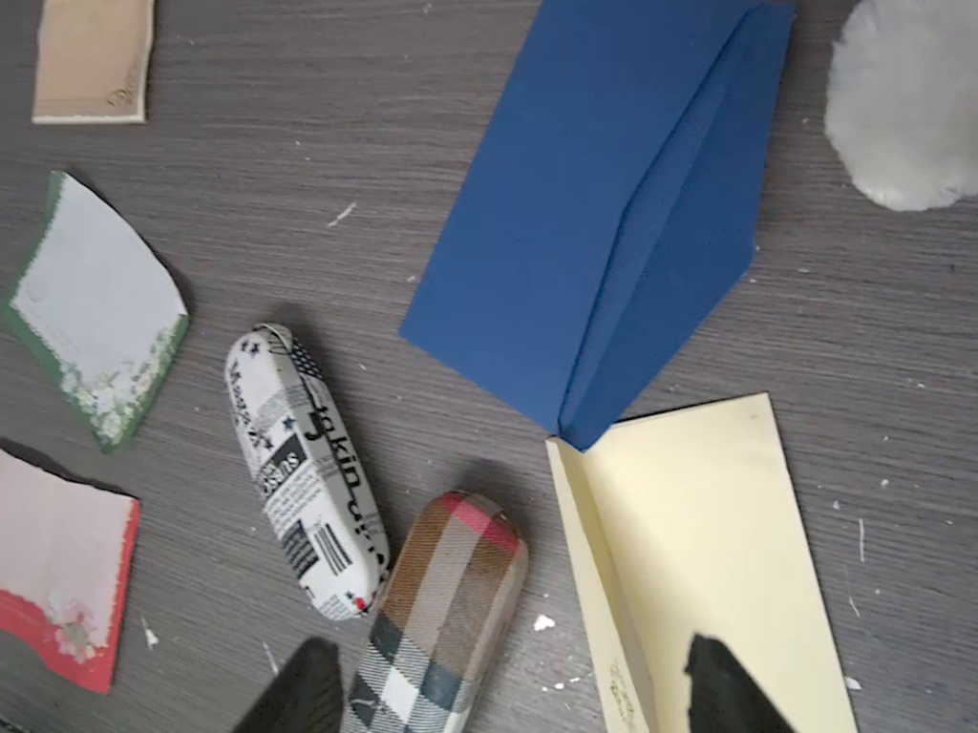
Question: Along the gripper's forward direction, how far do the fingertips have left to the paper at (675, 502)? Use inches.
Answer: 6.7

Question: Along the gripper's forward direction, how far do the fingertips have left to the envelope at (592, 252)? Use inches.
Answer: 9.5

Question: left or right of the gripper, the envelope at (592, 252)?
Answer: right

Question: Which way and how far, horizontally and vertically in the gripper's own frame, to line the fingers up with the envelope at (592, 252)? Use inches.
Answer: right: 1.3 / down: 1.4

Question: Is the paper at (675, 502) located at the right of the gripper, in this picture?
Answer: yes

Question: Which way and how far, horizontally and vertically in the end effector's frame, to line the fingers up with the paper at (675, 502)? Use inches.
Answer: right: 2.7 / down: 5.0

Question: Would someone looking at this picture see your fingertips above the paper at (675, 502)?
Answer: no

